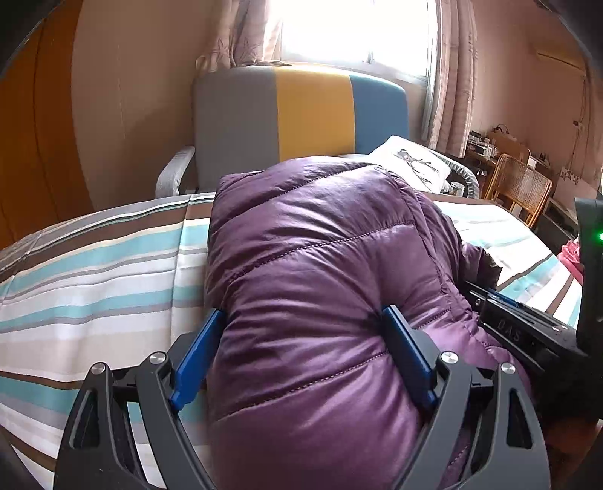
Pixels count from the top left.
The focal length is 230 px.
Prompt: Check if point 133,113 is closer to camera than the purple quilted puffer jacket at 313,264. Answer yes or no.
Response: no

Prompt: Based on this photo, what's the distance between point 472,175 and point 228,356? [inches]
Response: That's roughly 46.8 inches.

